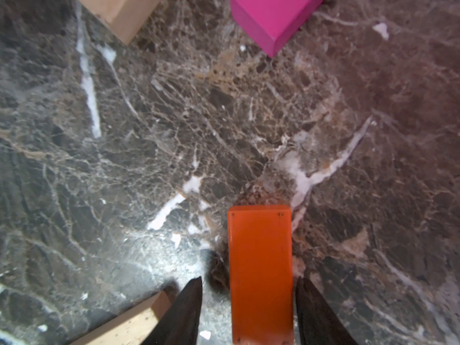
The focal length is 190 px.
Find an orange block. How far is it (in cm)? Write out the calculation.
Location: (260, 225)
Edges: (230, 276), (292, 274)
Span in pixels = sqrt((292 - 230)^2 + (276 - 274)^2) = 62 px
Real span: about 2.8 cm
Distance from the camera = focal length * real span / span in pixels = 190 * 2.8 / 62 = 8.6 cm
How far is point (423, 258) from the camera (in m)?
0.100
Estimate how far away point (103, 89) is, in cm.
10.4
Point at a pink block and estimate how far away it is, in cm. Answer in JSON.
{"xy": [270, 19], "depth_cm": 8.4}
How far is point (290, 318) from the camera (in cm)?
8.8
